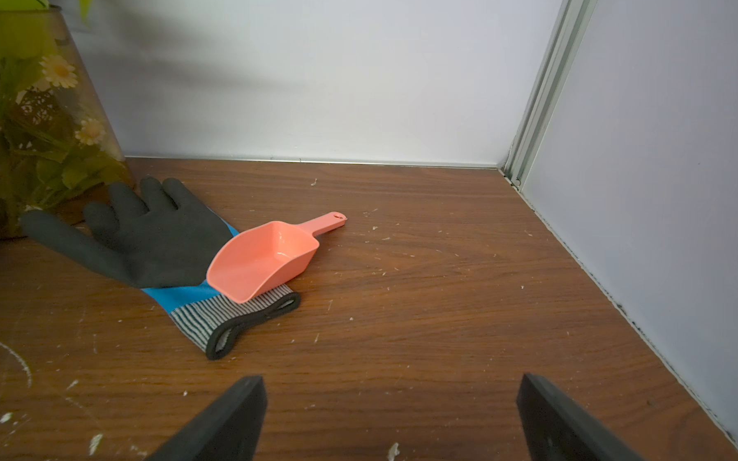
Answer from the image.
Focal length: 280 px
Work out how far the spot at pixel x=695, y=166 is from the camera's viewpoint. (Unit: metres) 0.246 metres
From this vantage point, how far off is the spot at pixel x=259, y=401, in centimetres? 9.9 centimetres
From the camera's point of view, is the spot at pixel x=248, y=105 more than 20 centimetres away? yes
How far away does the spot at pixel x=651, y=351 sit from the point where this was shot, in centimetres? 22.1 centimetres
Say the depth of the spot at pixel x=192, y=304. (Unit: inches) 9.0 inches
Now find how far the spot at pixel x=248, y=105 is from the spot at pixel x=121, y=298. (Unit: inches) 11.6 inches
